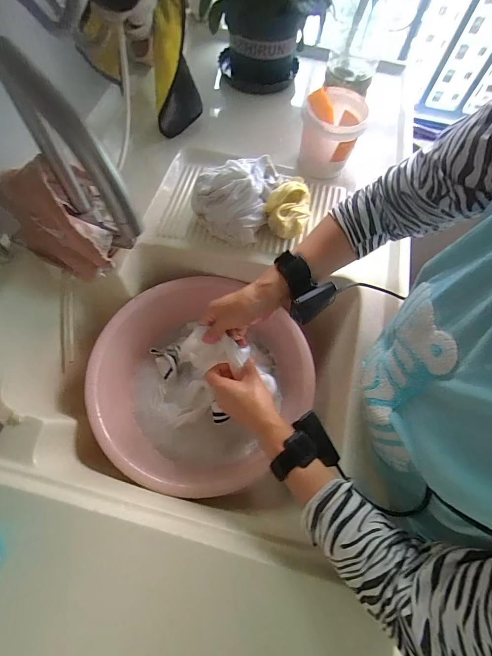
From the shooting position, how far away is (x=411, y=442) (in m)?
0.302

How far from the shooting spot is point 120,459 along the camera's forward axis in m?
0.483

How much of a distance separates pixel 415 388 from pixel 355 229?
0.224m

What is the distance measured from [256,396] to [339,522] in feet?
0.536

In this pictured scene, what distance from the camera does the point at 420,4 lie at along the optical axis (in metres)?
0.862

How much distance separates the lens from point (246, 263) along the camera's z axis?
0.577m

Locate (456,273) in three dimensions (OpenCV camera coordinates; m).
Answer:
(0.185, -0.048, 0.280)

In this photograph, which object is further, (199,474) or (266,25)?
(266,25)

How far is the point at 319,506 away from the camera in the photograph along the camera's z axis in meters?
0.334

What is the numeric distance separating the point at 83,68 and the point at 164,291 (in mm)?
432

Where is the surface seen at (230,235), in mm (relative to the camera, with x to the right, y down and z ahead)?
(-27, -160, 554)

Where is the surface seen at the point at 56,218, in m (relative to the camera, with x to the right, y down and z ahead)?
(-0.246, -0.142, 0.416)

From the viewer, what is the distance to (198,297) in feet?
2.073

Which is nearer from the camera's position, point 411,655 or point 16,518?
point 411,655

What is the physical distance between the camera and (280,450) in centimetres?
37.3

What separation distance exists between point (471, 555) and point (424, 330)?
17.7 cm

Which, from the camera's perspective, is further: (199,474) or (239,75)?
(239,75)

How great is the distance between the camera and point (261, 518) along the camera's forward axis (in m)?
0.452

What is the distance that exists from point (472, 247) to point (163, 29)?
0.567 metres

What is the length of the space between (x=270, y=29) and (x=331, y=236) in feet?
1.700

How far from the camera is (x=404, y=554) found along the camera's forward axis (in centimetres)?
29.6

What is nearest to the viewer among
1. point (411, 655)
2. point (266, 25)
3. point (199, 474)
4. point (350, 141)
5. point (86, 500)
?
point (411, 655)

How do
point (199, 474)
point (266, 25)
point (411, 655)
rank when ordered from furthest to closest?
point (266, 25)
point (199, 474)
point (411, 655)
